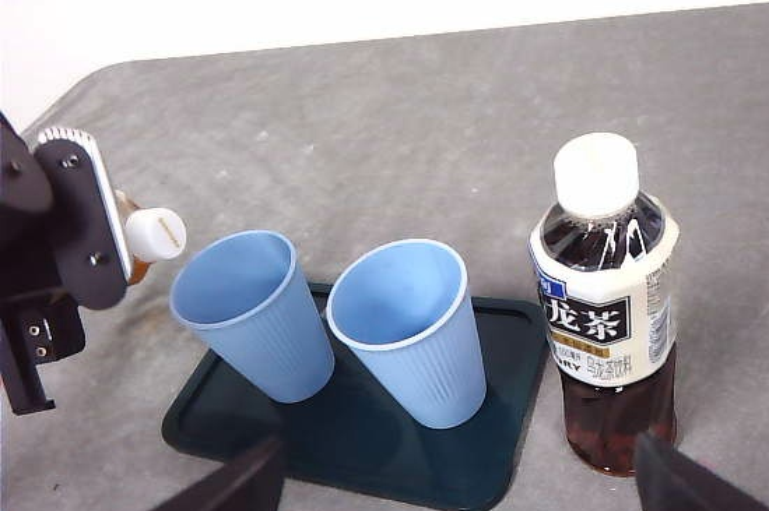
Compute the distance along the gripper's forward axis from the finger tips to the tray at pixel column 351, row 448.
a. 1837 mm b. 482 mm c. 941 mm d. 247 mm
d
How far into the scene is the dark bottle, counting from the camera?
a. 253 mm b. 156 mm
a
Looking at the image, is the dark bottle situated on the gripper's left or right?
a. right b. left
a
I'm aiming for the tray: left or right from here?
a. left b. right
a
